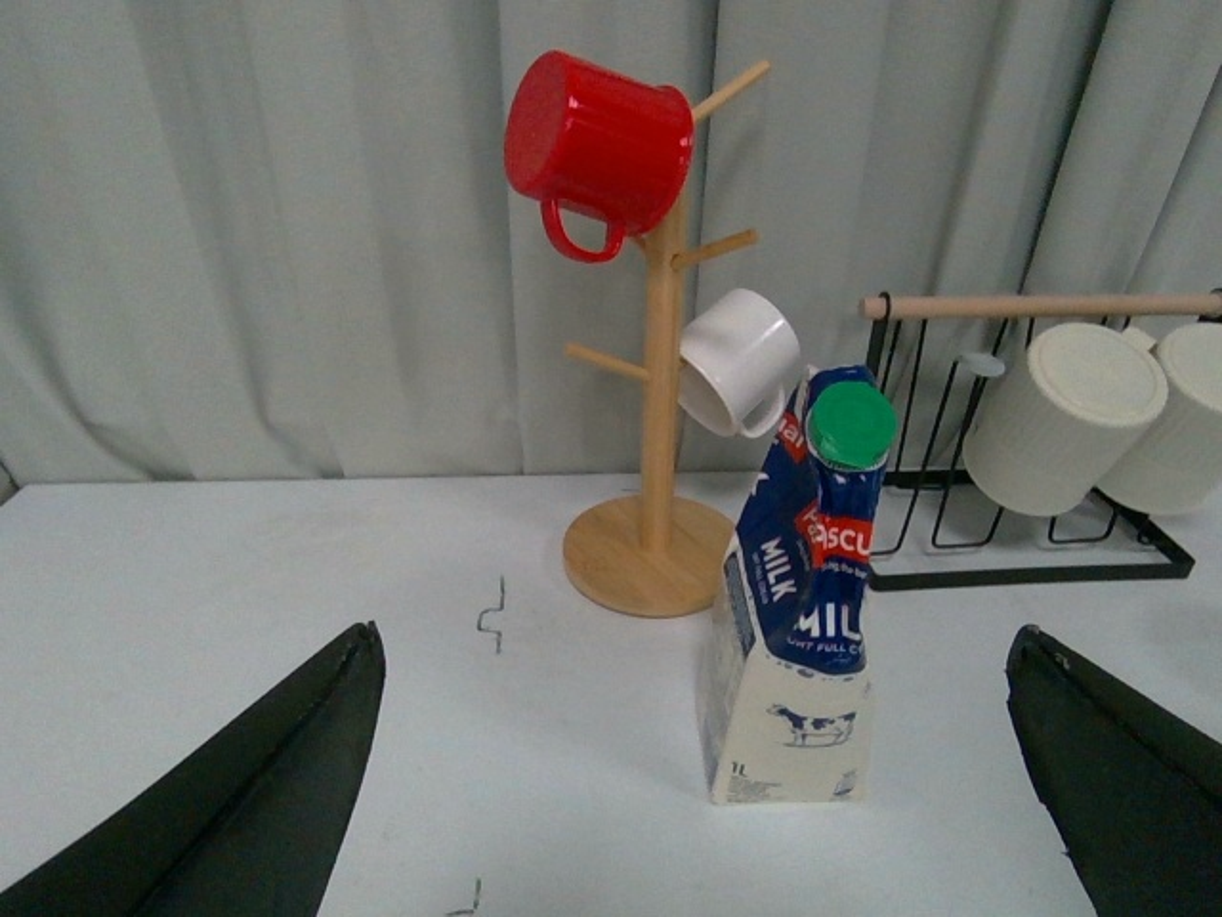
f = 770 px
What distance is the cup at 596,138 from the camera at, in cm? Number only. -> 33.2
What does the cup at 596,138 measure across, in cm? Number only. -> 8.5
